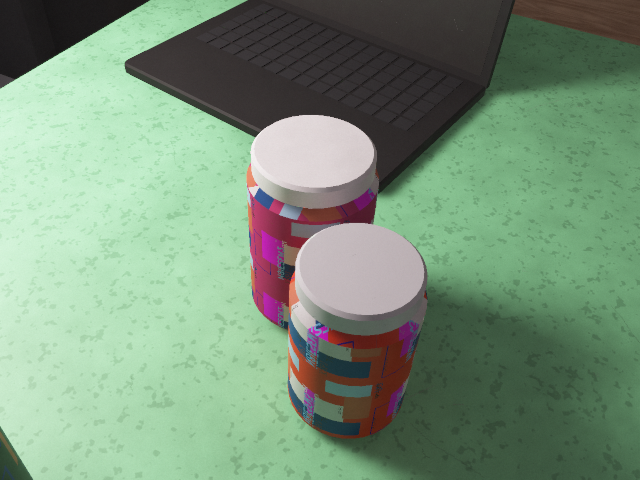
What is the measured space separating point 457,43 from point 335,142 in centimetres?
32.6

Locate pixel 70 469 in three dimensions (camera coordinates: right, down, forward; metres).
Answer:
(-0.138, 0.127, 0.353)

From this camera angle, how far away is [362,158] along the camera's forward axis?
1.174 ft

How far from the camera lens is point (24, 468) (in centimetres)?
27.3

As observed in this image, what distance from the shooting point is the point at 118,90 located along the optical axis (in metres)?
0.62

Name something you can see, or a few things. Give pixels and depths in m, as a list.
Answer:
- jar [303,197]: 0.341 m

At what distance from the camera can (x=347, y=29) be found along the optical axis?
0.70 m

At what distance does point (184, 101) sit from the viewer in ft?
2.01

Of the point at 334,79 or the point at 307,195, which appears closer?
the point at 307,195

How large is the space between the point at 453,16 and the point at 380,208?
0.23 metres

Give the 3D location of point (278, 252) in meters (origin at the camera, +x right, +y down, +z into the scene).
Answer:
(-0.024, 0.007, 0.373)

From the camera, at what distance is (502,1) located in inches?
23.14

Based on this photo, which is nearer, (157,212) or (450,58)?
(157,212)

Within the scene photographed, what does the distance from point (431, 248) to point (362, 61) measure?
0.26m

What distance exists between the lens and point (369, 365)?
31.6 cm

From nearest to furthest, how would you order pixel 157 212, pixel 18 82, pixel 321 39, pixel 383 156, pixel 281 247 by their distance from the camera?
pixel 281 247 → pixel 157 212 → pixel 383 156 → pixel 18 82 → pixel 321 39

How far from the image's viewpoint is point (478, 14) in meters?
0.61

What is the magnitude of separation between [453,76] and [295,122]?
32.3cm
